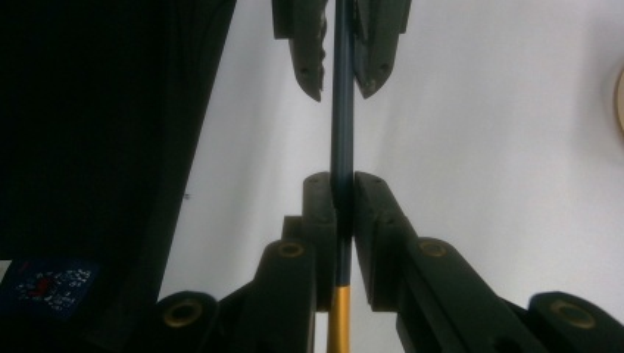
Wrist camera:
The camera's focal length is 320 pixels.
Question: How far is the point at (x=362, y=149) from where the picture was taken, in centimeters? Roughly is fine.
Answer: 19

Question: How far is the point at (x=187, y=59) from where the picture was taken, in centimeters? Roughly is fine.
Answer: 20

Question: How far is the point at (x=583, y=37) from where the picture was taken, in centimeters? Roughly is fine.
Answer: 22

